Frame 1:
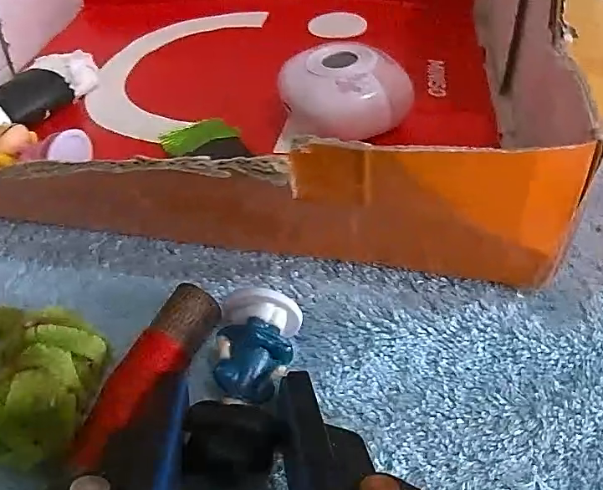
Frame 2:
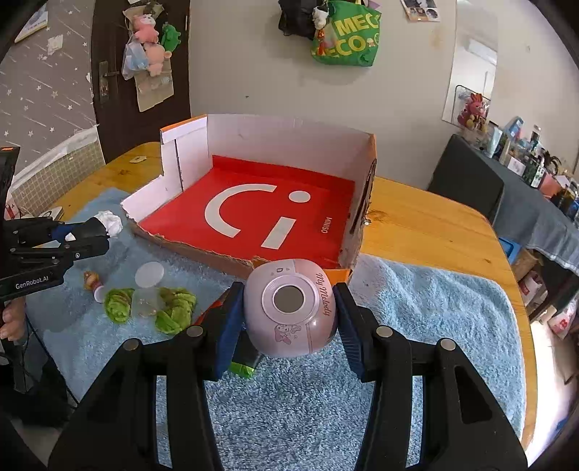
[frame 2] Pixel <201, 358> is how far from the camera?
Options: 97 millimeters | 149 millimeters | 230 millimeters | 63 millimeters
63 millimeters
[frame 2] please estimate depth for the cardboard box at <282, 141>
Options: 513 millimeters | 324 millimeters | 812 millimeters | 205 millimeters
324 millimeters
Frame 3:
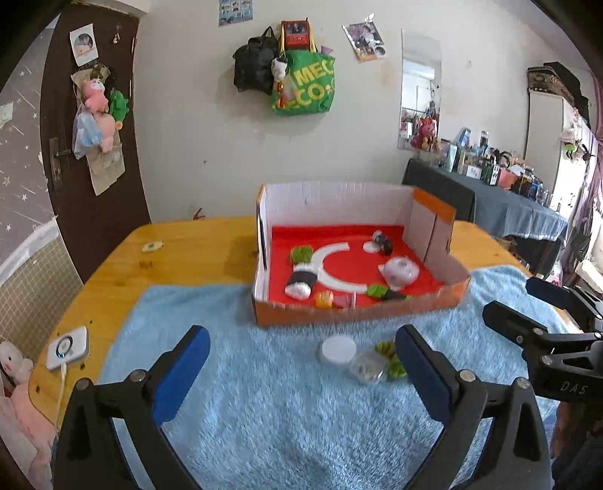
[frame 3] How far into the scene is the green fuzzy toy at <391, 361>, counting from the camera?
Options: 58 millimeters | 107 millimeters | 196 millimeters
196 millimeters
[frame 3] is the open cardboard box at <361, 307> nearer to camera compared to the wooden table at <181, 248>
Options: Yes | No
Yes
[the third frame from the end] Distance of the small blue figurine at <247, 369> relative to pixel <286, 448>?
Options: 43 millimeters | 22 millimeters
22 millimeters
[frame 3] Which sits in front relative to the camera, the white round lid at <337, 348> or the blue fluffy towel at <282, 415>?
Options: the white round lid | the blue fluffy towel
the blue fluffy towel
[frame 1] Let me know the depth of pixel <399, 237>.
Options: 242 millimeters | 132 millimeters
132 millimeters
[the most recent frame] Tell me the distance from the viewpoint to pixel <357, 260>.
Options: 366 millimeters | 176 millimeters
366 millimeters
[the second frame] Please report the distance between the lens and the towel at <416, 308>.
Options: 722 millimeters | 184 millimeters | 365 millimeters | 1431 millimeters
184 millimeters
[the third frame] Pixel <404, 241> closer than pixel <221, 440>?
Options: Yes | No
No
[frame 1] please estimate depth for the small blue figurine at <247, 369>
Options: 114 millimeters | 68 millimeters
114 millimeters
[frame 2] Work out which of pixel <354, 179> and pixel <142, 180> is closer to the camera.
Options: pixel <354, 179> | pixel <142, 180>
pixel <354, 179>
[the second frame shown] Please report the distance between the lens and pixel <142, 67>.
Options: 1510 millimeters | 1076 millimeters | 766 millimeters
766 millimeters
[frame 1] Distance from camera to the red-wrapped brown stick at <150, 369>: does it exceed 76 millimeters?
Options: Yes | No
Yes
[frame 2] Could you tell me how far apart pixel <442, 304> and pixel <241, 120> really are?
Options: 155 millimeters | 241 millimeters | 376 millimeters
376 millimeters
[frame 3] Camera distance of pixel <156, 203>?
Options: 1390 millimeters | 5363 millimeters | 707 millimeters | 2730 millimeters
1390 millimeters
